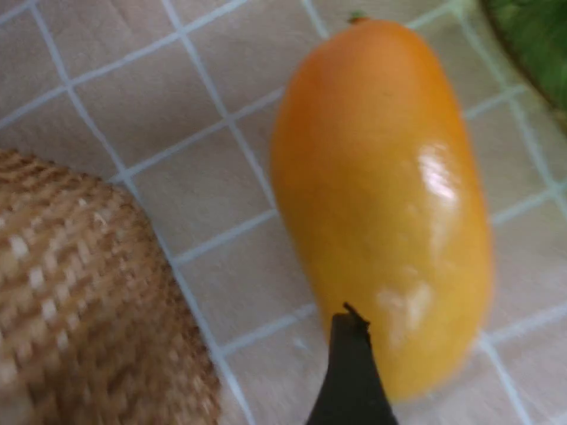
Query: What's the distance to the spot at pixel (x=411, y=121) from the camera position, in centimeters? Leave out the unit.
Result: 15.8
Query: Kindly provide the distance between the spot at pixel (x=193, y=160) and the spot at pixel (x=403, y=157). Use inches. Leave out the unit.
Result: 3.7
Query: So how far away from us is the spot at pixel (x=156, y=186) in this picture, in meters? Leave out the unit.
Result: 0.216
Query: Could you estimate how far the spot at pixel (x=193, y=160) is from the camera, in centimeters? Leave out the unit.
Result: 21.6
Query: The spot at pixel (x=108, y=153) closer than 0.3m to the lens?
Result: Yep.
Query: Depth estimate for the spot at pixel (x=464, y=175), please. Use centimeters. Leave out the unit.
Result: 16.3
